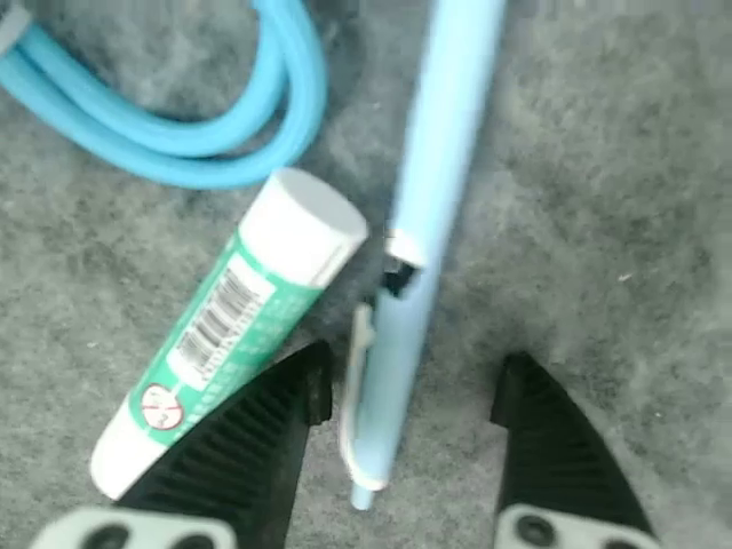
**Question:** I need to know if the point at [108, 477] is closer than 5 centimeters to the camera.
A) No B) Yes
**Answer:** A

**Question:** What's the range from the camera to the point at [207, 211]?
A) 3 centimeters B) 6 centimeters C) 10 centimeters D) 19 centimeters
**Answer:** C

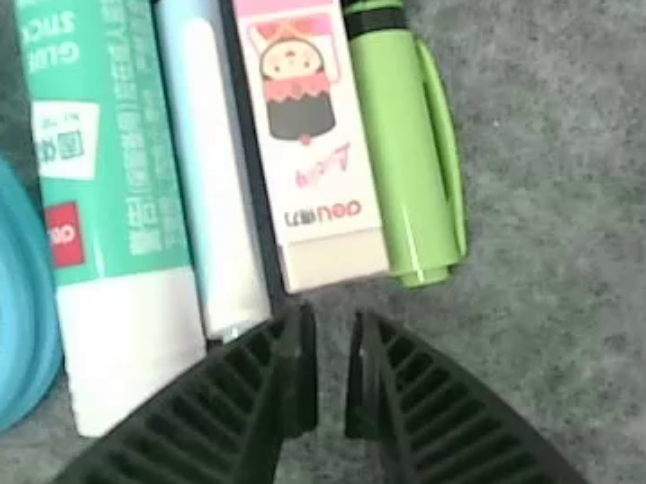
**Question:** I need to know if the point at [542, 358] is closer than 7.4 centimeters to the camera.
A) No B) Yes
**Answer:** A

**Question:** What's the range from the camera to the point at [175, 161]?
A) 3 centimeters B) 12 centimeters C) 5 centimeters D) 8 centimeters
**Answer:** B

